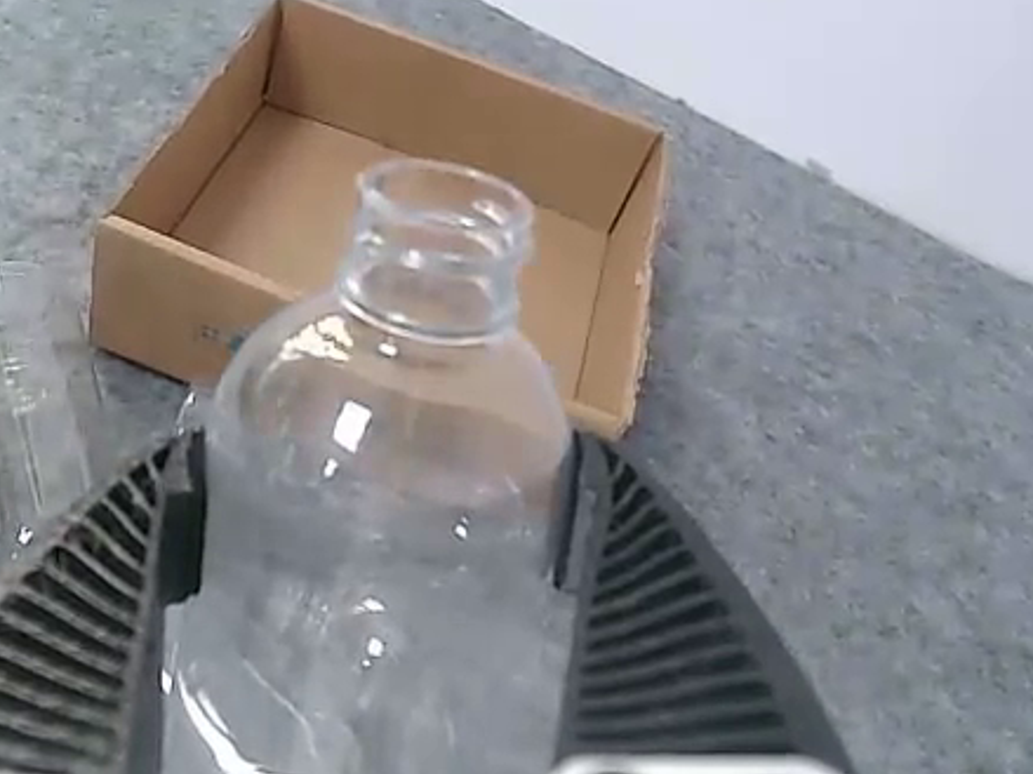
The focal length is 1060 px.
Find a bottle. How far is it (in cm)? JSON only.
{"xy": [363, 445], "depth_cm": 12.7}
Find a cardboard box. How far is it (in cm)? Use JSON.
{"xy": [234, 222], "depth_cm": 39.7}
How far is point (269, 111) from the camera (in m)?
0.449
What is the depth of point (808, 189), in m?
0.503
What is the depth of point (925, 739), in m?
0.311
